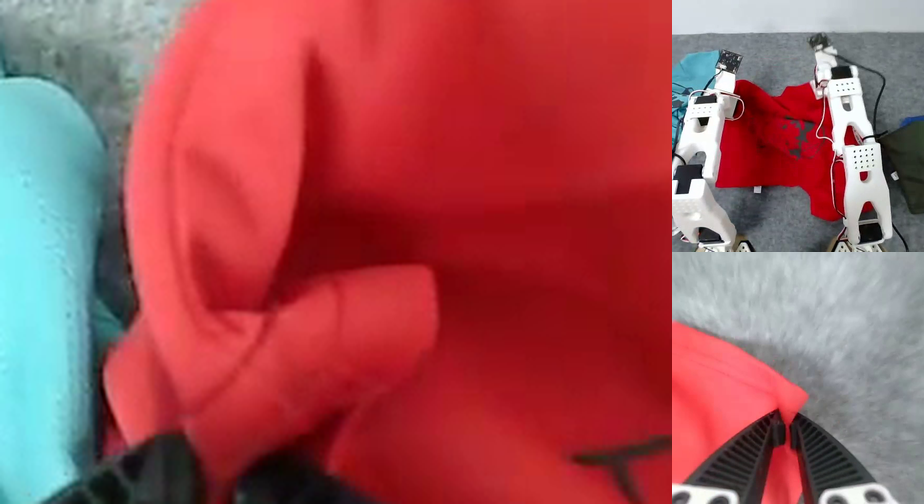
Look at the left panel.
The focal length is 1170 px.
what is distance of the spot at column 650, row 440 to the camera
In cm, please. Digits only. 14.8
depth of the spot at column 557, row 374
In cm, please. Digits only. 14.7
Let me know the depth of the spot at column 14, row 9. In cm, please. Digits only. 17.7
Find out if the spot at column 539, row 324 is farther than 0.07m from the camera Yes.
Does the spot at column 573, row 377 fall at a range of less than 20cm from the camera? Yes.
